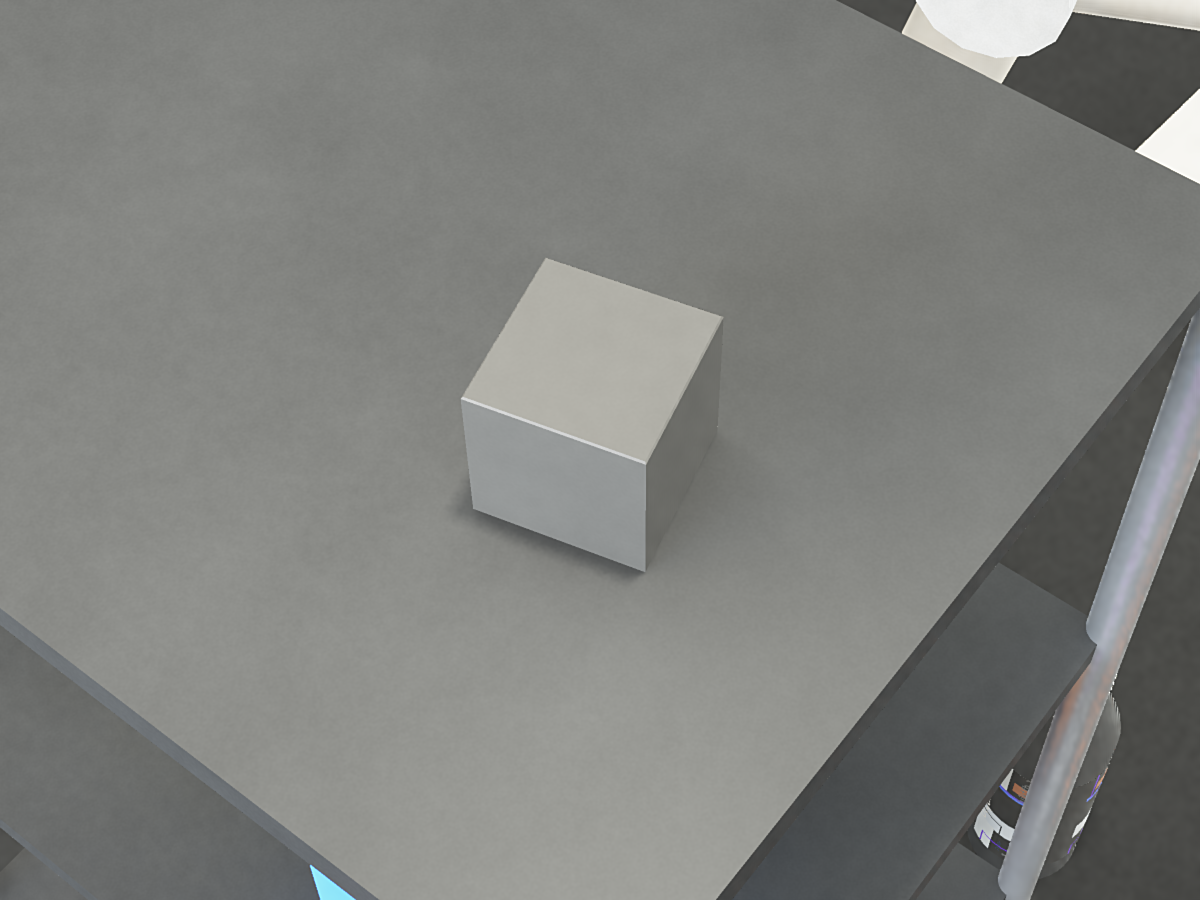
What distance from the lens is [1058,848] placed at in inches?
36.37

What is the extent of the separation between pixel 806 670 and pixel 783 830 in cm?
3.0

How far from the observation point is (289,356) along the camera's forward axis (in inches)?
17.16

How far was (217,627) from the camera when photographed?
0.398 metres

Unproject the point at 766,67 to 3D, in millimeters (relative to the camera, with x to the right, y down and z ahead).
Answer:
(39, -89, 483)

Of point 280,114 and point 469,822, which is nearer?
point 469,822

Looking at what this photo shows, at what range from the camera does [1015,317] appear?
1.441 feet

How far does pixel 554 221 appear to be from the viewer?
456 mm

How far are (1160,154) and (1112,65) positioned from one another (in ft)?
0.592

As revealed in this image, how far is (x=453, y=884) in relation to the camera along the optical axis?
1.204 feet

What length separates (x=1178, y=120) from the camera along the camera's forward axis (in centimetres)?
109.9

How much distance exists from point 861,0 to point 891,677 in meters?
0.956

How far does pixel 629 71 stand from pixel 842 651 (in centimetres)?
16.0

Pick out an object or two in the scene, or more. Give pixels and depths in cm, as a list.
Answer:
- block (593, 412): 38.0 cm

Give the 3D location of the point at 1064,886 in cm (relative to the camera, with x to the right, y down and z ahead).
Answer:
(21.1, 19.8, 94.6)

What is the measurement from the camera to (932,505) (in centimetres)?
41.2

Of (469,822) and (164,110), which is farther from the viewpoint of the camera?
(164,110)

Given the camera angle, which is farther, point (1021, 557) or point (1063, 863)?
point (1021, 557)
